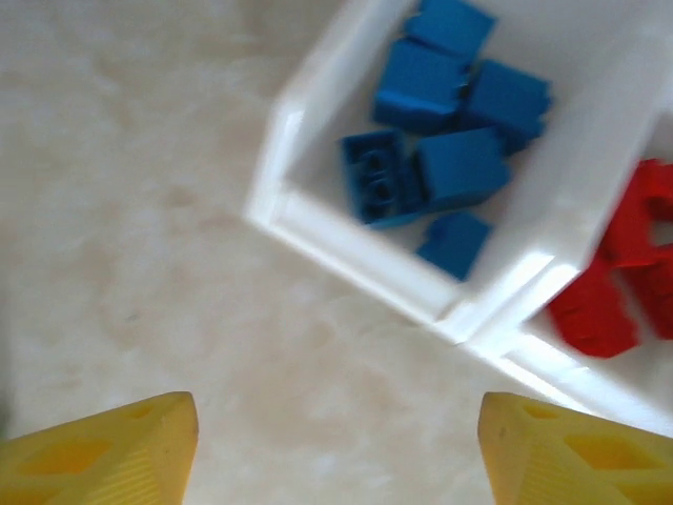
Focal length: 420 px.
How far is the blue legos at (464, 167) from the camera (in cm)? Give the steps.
Actual size ~ 4.4 cm
Edge pixels: (421, 176), (505, 160)
Size in pixels = sqrt((505 - 421)**2 + (176 - 160)**2) = 86 px
Distance = focal length * actual size / size in pixels = 420 * 4.4 / 86 = 21.5 cm
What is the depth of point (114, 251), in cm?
22.2
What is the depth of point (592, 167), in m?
0.160
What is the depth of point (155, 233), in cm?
22.5
